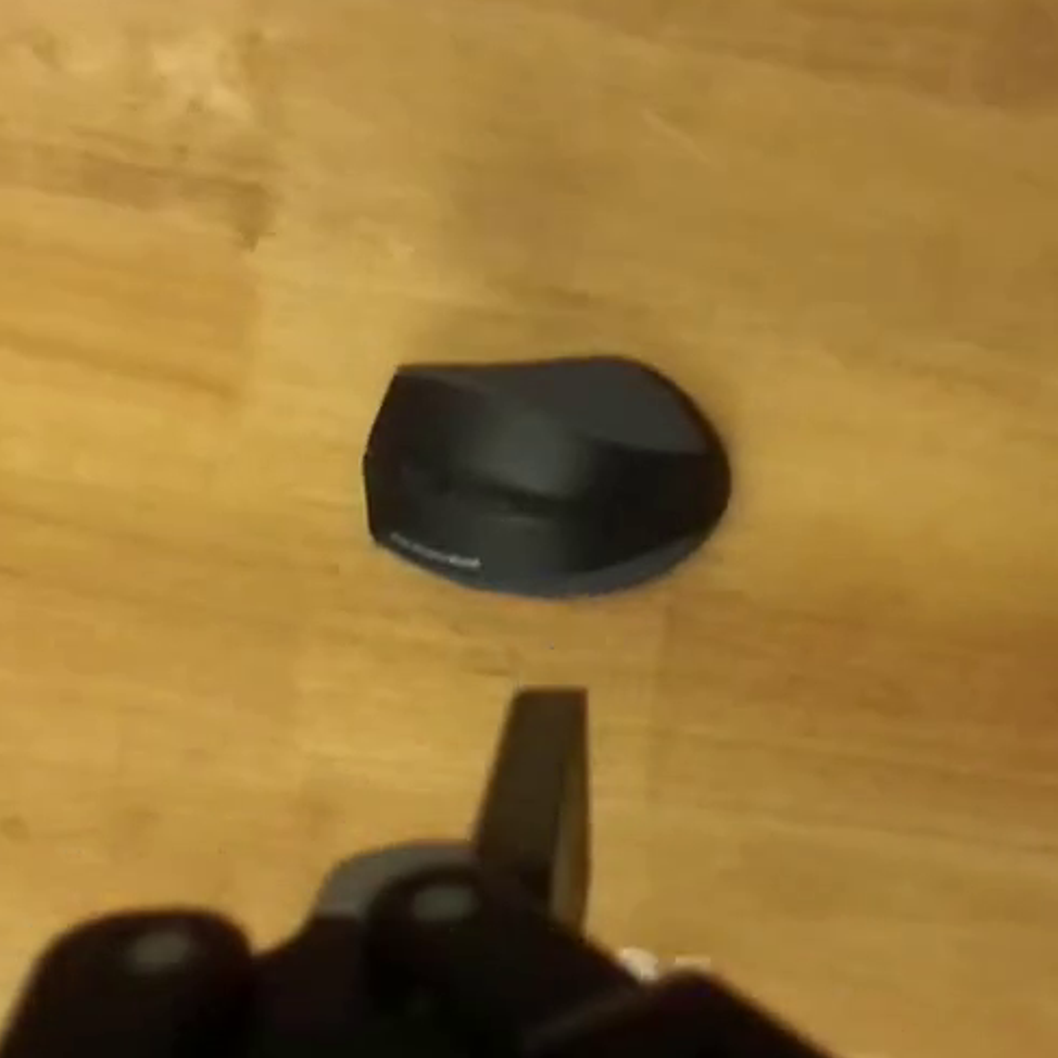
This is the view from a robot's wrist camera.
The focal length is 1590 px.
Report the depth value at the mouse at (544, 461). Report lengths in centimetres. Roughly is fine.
43 centimetres

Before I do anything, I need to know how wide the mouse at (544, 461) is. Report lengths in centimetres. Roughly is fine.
7 centimetres

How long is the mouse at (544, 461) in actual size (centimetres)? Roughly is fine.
10 centimetres

